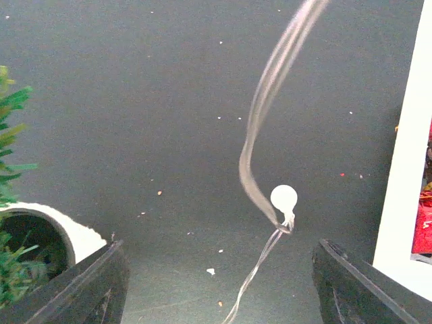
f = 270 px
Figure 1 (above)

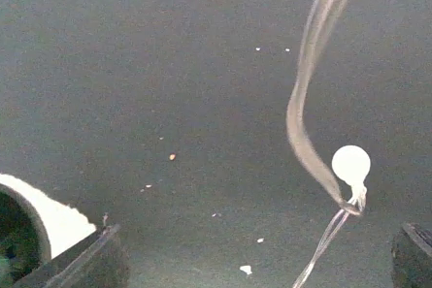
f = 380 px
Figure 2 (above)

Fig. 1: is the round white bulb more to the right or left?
right

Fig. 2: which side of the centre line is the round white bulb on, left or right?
right

